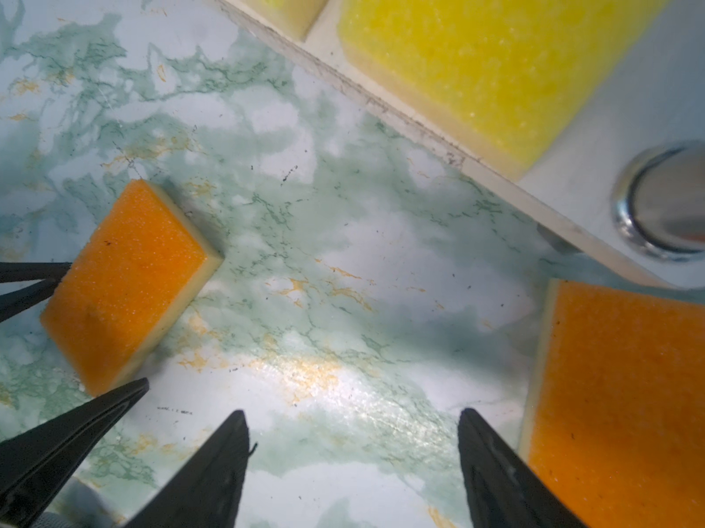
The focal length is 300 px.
**How far back from the lens is point <568, 336>? Measure in m.**
0.127 m

**Depth reading at point <458, 486>? Measure in m.**
0.158 m

**Need to know the nearer one: point <11, 247> or point <261, 442>.**
Point <261, 442>

**In terms of depth, which comes first from the camera: point <213, 78> or point <438, 133>?**
Point <438, 133>

**For this image, determine the depth of point <204, 38>. Measure in m.**
0.190 m

**Length of the straight line joining point <11, 247> and point <458, 486>? Measure in m.**
0.353 m

